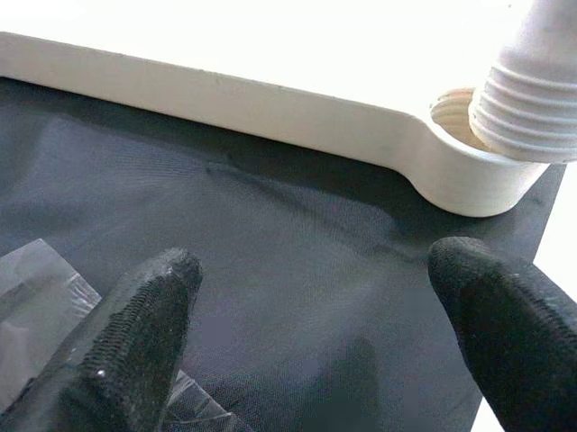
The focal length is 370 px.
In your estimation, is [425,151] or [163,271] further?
[425,151]

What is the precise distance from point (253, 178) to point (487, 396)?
0.420 feet

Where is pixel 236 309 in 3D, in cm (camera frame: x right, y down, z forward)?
(-2.0, 3.4, 13.3)

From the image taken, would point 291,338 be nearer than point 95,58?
Yes

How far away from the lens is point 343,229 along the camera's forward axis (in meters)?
0.155

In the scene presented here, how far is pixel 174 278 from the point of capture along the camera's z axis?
0.082 meters

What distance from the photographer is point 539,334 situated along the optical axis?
0.208 ft

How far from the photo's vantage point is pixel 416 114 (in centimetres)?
13.5

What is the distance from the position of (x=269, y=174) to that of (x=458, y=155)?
85 millimetres

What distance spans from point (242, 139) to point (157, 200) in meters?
0.054

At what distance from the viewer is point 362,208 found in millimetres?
162

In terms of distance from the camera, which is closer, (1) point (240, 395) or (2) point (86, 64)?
(1) point (240, 395)

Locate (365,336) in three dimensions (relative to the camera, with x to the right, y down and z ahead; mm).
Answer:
(25, 41, 125)

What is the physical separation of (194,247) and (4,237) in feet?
0.273

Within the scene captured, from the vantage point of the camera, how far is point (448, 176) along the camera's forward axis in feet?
0.442

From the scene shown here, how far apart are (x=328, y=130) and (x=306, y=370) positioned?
96 mm

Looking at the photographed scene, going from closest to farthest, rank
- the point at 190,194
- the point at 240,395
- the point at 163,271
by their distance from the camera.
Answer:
1. the point at 163,271
2. the point at 240,395
3. the point at 190,194

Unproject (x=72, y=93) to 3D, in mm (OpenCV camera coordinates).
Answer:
(-128, -72, 214)

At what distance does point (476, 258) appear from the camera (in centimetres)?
8.2

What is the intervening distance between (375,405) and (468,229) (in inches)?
3.18

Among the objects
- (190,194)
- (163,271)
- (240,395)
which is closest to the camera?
(163,271)

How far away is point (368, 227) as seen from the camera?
0.510ft

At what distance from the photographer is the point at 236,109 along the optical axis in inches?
6.72
